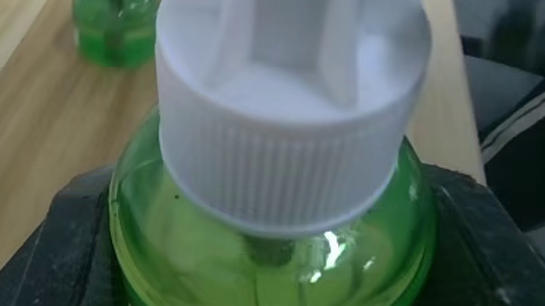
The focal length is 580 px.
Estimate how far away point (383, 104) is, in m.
0.054
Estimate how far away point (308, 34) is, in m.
0.053
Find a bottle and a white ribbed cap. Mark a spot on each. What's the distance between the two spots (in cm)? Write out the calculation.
Bottle: at (273, 216), depth ≈ 6.0 cm
White ribbed cap: at (292, 53), depth ≈ 5.4 cm
Gap across the image ≈ 1.6 cm
Depth gap = 6.0 - 5.4 = 0.6 cm
Distance = √(gap across the image² + depth gap²) = √(1.6² + 0.6²) = 1.7 cm
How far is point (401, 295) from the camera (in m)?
0.069
